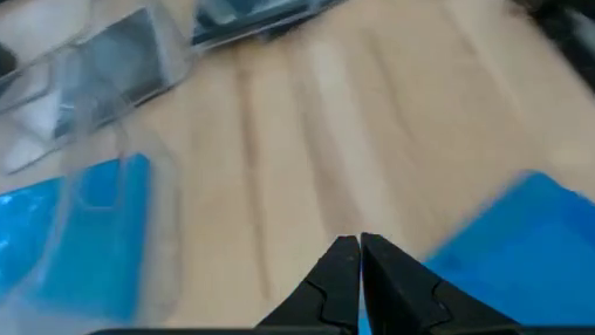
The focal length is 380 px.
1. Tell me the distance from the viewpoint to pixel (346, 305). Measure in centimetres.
6.4 centimetres
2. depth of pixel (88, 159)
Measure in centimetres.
35.9 centimetres
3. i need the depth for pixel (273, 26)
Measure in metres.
0.351 metres
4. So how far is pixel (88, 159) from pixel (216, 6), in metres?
0.191 metres
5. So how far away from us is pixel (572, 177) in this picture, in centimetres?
21.2 centimetres
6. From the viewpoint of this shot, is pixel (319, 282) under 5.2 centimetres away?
no
